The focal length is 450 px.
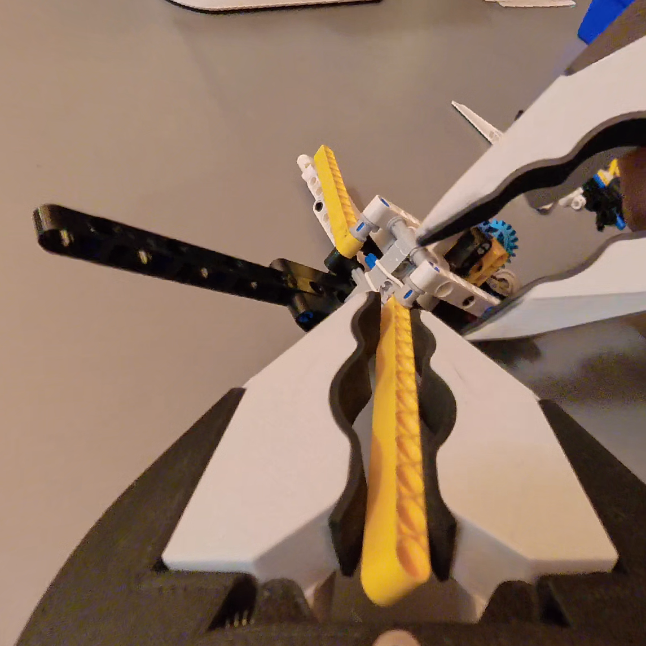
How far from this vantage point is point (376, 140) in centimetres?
31.0

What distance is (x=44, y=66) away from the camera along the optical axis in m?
0.289

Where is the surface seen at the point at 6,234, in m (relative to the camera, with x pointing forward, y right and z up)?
(0.215, -0.124, 0.034)

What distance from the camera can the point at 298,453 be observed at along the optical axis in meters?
0.082

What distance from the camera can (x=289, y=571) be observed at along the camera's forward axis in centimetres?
6.4

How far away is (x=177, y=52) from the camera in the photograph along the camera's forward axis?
325 mm

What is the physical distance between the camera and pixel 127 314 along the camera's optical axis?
0.656ft

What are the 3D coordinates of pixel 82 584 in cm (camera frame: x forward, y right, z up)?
(6.6, -3.1, -3.6)

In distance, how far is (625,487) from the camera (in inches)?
2.57

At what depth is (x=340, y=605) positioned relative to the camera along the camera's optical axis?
0.472ft

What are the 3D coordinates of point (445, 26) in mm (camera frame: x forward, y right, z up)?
(455, 127, 293)

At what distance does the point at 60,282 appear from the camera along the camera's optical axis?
0.205m

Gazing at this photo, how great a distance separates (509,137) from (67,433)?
17.2cm
